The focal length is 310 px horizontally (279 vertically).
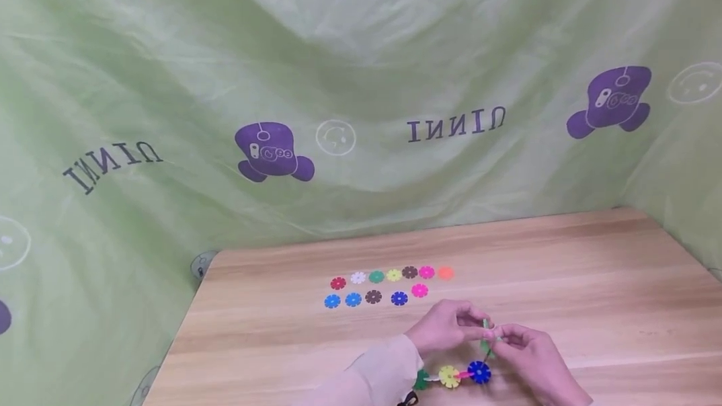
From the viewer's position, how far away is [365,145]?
0.586 metres

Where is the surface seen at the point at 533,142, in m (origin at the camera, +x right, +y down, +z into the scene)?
(0.341, -0.132, 0.605)

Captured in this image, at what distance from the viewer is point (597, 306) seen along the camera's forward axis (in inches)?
20.39

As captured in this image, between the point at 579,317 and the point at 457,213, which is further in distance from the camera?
the point at 457,213

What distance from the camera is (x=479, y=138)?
591 mm

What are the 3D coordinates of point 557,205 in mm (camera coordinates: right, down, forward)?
(452, 7, 694)

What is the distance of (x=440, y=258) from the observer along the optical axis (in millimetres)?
661

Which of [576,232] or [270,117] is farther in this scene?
[576,232]

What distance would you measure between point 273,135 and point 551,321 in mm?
599

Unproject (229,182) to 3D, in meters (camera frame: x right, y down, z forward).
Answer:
(-0.256, -0.044, 0.629)

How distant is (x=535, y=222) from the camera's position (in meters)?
0.707

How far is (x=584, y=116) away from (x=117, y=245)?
2.831 ft

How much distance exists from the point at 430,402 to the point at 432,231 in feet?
1.276

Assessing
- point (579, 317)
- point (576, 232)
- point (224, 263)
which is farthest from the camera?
point (224, 263)

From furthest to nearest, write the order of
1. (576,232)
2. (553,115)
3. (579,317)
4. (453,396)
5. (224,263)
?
(224,263) → (576,232) → (553,115) → (579,317) → (453,396)

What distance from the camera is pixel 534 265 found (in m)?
0.607

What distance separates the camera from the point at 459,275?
61.5cm

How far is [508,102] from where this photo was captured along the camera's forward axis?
21.49 inches

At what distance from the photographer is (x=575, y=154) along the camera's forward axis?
613mm

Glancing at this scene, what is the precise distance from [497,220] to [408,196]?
235mm

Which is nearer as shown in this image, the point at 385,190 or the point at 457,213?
the point at 385,190

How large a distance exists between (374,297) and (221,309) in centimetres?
31.7

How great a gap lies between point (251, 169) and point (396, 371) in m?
0.449
